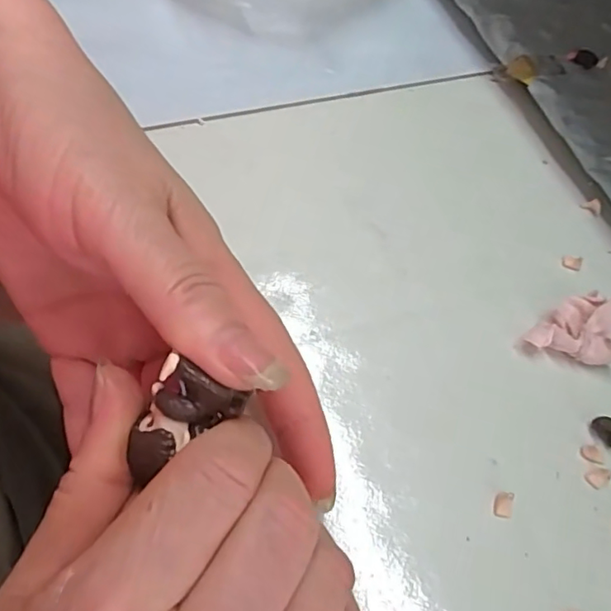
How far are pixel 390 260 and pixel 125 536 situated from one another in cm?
16.4

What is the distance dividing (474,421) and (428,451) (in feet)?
0.071

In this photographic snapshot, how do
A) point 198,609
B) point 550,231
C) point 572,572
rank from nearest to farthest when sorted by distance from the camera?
point 198,609, point 572,572, point 550,231

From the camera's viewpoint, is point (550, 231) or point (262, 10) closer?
point (550, 231)

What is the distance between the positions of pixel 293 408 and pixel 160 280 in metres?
0.063

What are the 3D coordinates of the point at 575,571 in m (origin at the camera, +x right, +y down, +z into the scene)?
(0.087, 0.086, 0.185)

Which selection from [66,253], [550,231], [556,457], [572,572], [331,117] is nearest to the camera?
[66,253]

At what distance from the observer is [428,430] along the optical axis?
0.681ft

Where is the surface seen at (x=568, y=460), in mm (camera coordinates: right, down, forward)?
(93, 55, 205)

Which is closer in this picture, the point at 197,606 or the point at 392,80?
the point at 197,606

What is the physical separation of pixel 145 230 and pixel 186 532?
0.075 m

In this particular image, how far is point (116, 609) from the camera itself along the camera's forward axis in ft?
0.375

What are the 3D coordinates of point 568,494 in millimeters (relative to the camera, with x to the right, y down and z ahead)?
(90, 65, 198)

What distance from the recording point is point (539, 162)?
287 mm

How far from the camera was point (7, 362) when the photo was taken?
0.376m

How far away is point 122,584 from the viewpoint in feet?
0.382

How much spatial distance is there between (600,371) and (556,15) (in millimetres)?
221

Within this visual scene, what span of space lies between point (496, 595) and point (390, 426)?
0.203ft

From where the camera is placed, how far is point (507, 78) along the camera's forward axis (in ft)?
1.024

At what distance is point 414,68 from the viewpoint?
12.51 inches

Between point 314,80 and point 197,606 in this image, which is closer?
point 197,606

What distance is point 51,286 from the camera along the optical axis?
0.182 m

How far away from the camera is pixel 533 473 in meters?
0.202
